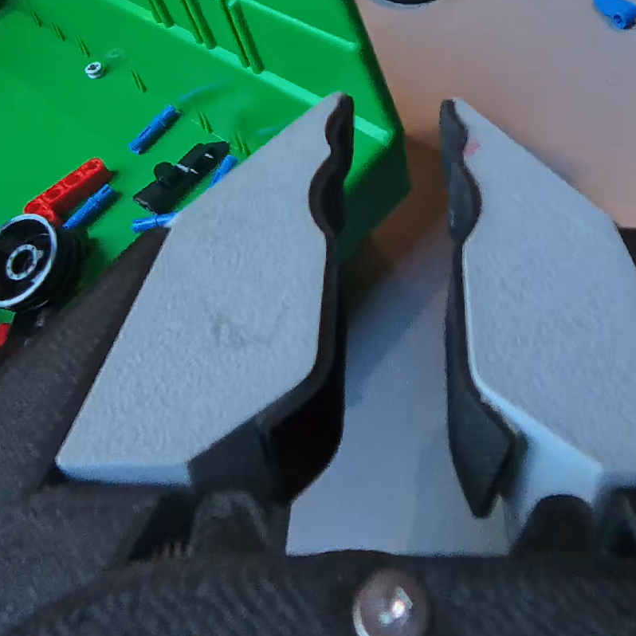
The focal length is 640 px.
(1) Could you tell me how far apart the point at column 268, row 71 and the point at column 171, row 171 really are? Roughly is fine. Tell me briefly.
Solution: 0.06 m
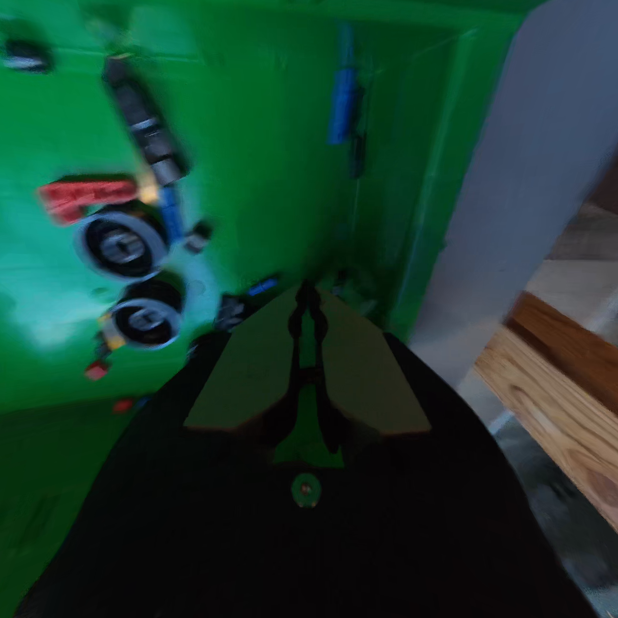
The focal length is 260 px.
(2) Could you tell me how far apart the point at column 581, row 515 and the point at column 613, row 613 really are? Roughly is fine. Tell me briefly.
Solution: 0.62 m
